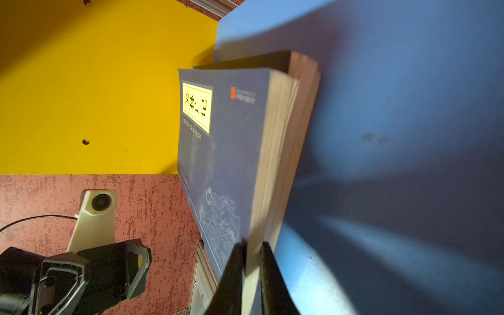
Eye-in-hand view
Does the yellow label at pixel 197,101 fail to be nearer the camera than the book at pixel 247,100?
yes
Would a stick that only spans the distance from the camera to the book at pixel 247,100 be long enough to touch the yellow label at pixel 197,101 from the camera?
no
